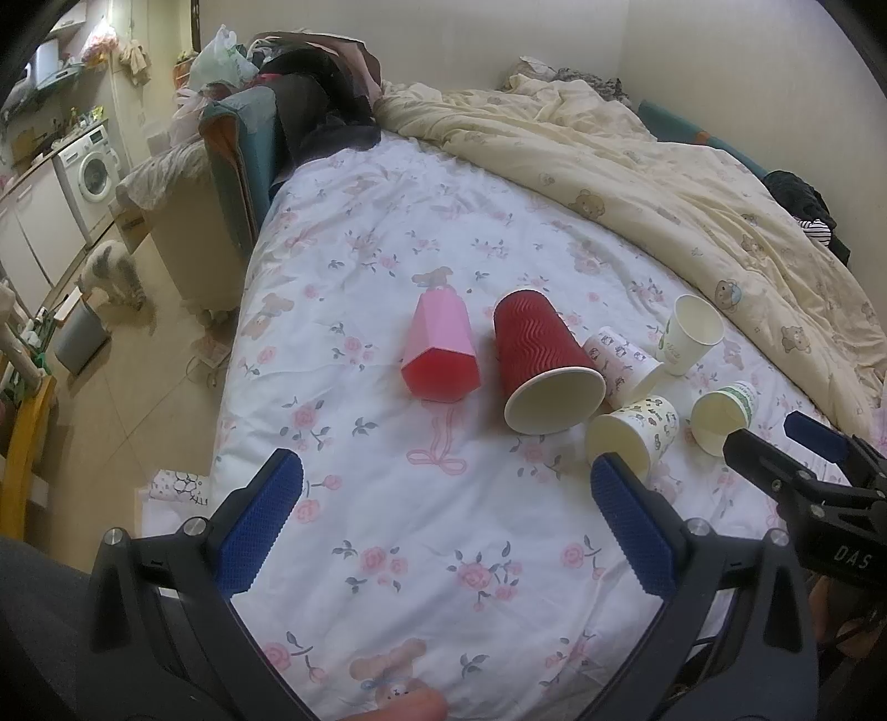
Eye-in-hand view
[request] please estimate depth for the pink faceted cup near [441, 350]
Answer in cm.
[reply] roughly 26.1 centimetres
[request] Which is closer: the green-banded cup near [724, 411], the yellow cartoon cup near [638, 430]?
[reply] the yellow cartoon cup
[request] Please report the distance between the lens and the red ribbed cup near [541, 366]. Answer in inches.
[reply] roughly 9.6 inches
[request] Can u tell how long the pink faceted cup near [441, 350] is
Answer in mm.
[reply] roughly 108 millimetres
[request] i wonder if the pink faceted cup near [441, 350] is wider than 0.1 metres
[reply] no
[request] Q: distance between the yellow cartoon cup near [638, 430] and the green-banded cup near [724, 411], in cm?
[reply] roughly 14.2 centimetres
